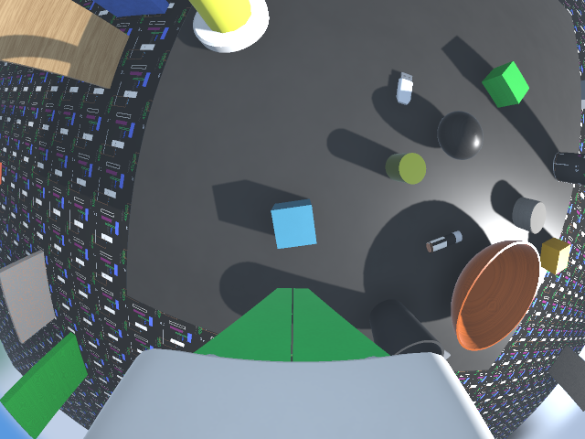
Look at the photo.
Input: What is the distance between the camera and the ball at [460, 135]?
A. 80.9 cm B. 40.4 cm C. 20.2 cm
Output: C
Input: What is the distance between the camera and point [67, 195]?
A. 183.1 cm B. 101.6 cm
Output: B
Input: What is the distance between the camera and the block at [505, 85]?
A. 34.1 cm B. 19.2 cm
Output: B
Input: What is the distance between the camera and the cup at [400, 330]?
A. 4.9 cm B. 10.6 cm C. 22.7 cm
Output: C
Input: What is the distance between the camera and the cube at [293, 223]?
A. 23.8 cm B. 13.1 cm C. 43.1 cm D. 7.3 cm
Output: A
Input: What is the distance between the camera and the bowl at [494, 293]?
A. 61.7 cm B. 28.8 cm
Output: B
